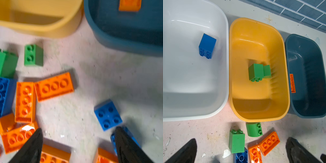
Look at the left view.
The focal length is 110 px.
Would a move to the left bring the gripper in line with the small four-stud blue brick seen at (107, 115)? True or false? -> false
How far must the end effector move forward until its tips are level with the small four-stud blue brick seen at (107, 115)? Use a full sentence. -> In the pointing direction, the distance still to close between the jaws and the small four-stud blue brick seen at (107, 115) is 2.1 inches.
